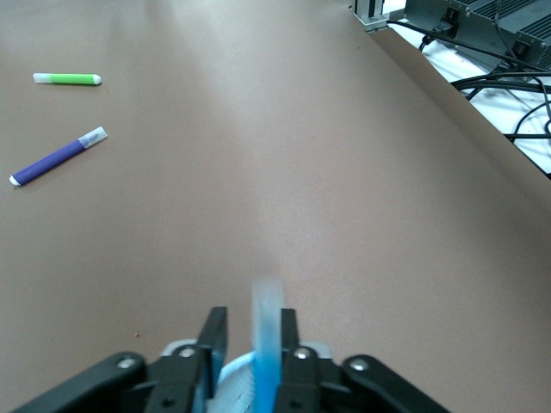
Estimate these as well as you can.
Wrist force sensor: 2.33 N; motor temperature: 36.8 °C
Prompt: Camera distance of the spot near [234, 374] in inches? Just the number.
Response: 10.4

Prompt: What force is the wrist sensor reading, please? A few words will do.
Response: 2.33 N

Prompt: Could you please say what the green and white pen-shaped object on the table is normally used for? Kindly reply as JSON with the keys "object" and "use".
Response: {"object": "marker", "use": "drawing or writing"}

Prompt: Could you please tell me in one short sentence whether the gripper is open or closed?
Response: The gripper is closed on a light blue object.

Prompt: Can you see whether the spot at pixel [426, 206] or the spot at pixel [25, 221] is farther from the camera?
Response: spot at pixel [25, 221]

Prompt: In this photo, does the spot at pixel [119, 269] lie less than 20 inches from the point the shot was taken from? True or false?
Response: True

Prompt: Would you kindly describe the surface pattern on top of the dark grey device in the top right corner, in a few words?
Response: Parallel ridges or slats

